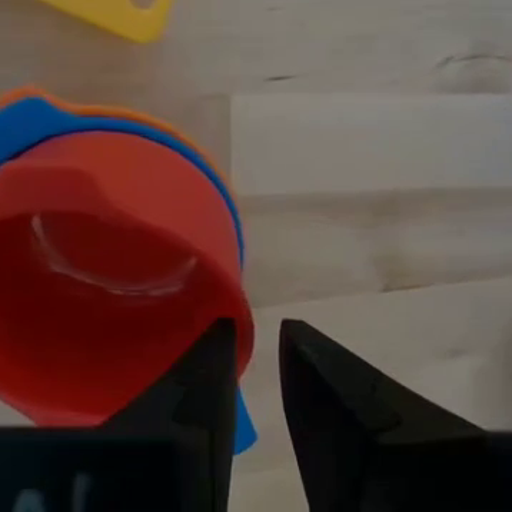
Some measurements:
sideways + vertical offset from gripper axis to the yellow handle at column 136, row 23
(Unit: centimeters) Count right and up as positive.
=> [-3.6, 7.5]
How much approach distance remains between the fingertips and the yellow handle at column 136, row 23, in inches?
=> 2.3
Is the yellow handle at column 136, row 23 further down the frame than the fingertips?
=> no
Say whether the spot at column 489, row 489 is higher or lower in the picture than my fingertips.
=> lower
